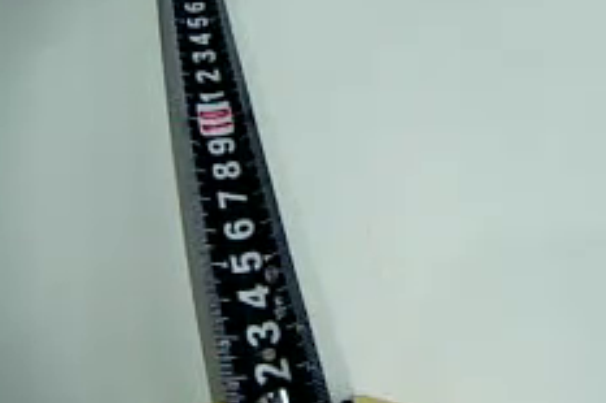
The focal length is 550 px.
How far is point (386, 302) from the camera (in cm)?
14.1
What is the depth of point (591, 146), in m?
0.165
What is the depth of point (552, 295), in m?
0.136
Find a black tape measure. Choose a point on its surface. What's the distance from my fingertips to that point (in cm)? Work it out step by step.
Where the fingertips would meet: pixel (291, 401), depth: about 12.5 cm
Black tape measure: pixel (271, 386), depth: about 12.2 cm
Ahead = object depth - fingertip depth = 12.2 - 12.5 = -0.3 cm
Right of the fingertips: about -0.5 cm
Down from the fingertips: about -0.6 cm
Distance = sqrt(ahead^2 + right^2 + down^2) = sqrt((-0.3)^2 + (-0.5)^2 + (-0.6)^2) = 0.8 cm
